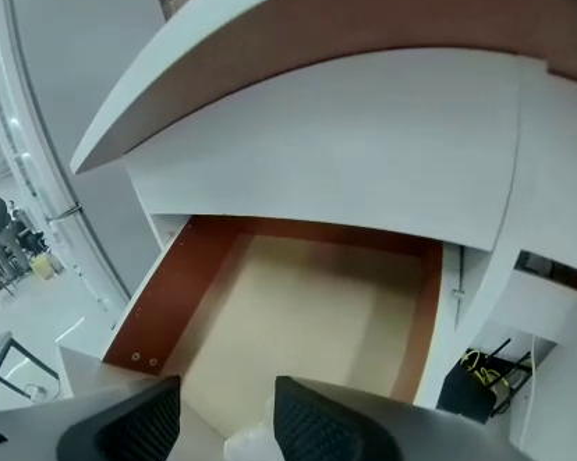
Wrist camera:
Q1. Of the surface at (317, 307) and the surface at (71, 217), which lies nearer to the camera?
A1. the surface at (317, 307)

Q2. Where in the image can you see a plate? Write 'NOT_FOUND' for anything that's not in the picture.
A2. NOT_FOUND

Q3. So how far away from us is the surface at (208, 375) in this picture?
A3. 206 mm

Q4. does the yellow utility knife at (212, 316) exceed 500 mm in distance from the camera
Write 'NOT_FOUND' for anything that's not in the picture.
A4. NOT_FOUND

Q5. Of the drawer at (331, 302) and the surface at (62, 276), which has the smaller depth? Write 'NOT_FOUND' for anything that's not in the picture.
A5. the drawer at (331, 302)

